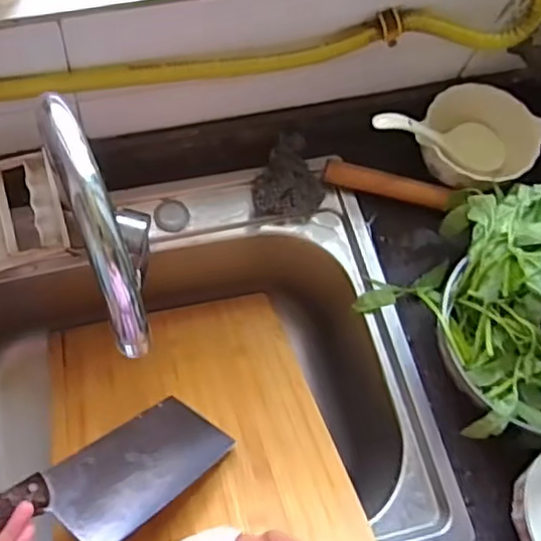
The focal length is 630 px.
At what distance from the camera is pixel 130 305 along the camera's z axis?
0.366m

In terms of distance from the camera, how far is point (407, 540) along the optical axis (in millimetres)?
625

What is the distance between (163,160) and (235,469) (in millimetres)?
341

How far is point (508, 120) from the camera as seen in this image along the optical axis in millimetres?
756

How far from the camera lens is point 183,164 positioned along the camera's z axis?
0.712m

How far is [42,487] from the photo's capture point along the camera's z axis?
1.686 ft

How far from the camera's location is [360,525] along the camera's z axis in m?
0.611

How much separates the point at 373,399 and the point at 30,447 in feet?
1.396

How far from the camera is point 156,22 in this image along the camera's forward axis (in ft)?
3.029

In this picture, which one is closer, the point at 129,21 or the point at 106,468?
the point at 106,468

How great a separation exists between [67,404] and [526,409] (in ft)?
1.565

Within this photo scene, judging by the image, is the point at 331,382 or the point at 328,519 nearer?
the point at 328,519

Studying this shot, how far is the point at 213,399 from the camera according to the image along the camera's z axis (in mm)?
714

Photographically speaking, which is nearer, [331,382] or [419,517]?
[419,517]

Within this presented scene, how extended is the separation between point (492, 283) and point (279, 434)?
10.45 inches

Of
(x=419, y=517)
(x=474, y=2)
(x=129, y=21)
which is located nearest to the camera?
(x=419, y=517)

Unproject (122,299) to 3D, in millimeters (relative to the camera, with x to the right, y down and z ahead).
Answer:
(-88, 17, 361)

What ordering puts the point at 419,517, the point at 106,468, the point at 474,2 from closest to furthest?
the point at 106,468 < the point at 419,517 < the point at 474,2

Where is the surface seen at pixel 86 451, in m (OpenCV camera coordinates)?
(-0.174, 0.169, 0.578)

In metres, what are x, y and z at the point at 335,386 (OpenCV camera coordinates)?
(0.079, 0.148, 0.826)

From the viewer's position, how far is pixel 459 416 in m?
0.686

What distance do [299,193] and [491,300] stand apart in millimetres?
230

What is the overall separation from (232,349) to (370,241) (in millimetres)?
214
